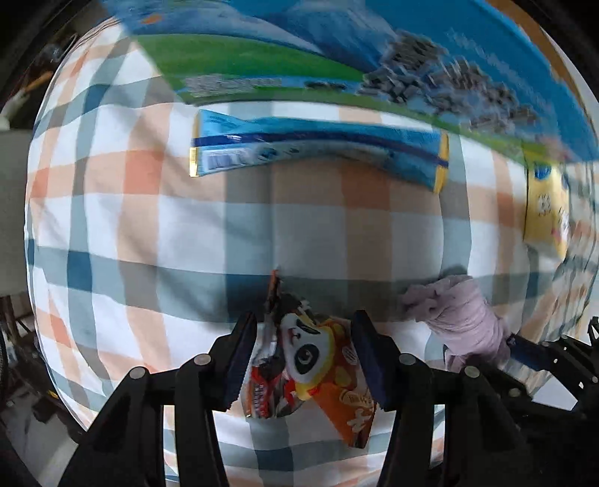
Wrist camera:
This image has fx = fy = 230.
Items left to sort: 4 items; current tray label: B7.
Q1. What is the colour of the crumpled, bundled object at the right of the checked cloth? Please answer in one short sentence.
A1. The bundled object is pale purple.

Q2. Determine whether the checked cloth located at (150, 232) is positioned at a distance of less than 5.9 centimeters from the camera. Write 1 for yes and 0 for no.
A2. 0

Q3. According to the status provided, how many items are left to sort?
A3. 4 items

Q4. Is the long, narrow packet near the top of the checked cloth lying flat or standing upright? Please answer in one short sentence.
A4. The packet is lying flat on the cloth.

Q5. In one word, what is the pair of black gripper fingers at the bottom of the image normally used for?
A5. Grasping

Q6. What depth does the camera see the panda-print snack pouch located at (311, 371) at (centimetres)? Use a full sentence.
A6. The panda-print snack pouch located at (311, 371) lies at roughly 8.7 centimeters from the camera.

